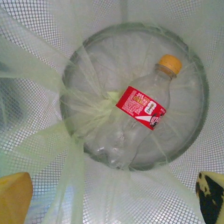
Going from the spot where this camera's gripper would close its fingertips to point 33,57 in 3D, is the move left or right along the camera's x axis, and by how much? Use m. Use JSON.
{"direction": "left", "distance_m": 0.128}

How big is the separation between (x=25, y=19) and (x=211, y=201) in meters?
0.34

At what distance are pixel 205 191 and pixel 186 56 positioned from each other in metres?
0.24

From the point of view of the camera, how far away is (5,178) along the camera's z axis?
0.274ft

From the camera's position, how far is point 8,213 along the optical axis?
74mm

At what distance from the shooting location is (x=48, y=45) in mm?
294

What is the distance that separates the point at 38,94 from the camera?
0.30 meters

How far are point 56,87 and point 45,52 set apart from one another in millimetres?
60

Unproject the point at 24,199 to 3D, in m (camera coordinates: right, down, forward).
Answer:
(-0.042, 0.042, 0.086)

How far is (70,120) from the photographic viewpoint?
295 millimetres

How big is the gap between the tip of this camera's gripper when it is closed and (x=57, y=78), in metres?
0.24

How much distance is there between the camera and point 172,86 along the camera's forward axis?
0.912 feet

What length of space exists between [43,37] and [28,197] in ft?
0.88

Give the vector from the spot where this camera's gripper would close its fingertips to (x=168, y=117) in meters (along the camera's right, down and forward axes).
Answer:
(0.086, -0.026, 0.189)

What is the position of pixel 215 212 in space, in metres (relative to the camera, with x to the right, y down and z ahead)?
(0.044, 0.043, 0.078)

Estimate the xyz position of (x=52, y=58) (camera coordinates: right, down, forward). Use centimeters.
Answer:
(-9.6, -8.7, 29.5)

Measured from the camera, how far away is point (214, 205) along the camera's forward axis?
7.8 cm

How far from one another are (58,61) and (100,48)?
0.07m

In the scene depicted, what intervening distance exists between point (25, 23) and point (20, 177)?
0.947 ft

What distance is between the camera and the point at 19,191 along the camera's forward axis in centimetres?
8.1

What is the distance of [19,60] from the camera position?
291 mm
